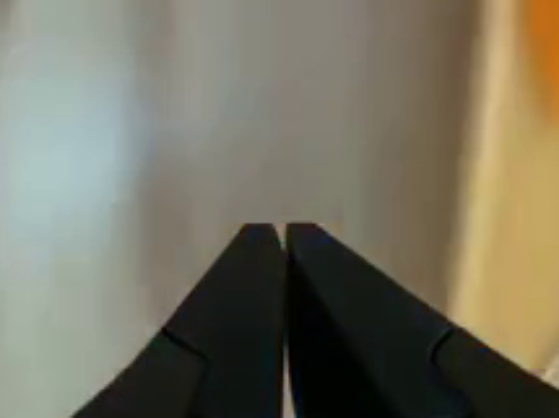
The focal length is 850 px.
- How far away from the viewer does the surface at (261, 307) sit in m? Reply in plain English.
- Relative to the camera, the surface at (261, 307) sits at a depth of 0.082 meters.
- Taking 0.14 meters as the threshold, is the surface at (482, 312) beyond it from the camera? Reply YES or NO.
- YES
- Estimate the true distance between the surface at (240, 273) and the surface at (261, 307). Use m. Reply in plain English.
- The segment joining the surface at (240, 273) and the surface at (261, 307) has a length of 0.009 meters.
